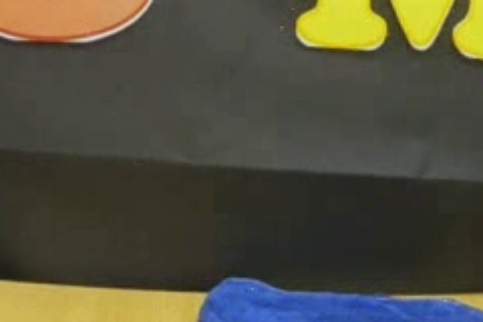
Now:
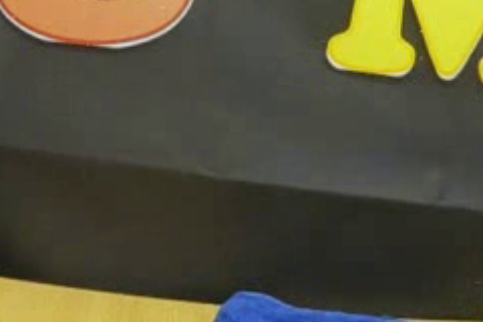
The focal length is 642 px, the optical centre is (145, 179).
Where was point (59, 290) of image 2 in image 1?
[45, 288]
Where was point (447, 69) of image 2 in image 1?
[421, 39]
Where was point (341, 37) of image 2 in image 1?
[309, 14]
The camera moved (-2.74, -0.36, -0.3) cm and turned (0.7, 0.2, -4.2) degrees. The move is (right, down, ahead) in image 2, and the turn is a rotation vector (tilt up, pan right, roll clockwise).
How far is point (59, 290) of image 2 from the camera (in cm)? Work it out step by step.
In image 1: (45, 288)
Lens distortion: too large to triangulate
Depth by eye ≈ 77.5 cm
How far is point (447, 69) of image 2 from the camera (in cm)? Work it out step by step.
In image 1: (421, 39)
Lens distortion: too large to triangulate
Depth by eye ≈ 71.2 cm
